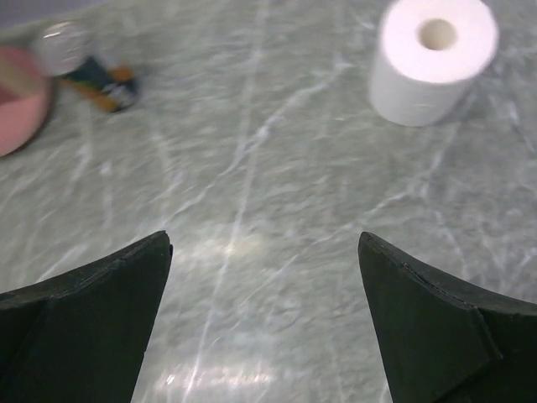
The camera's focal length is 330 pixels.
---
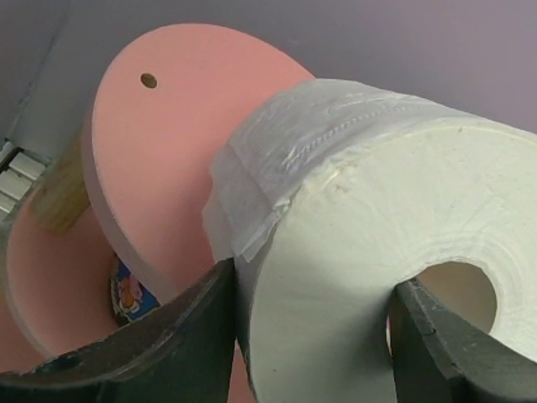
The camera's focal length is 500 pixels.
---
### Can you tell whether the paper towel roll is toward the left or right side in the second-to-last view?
Right.

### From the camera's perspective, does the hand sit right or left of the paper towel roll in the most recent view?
Left.

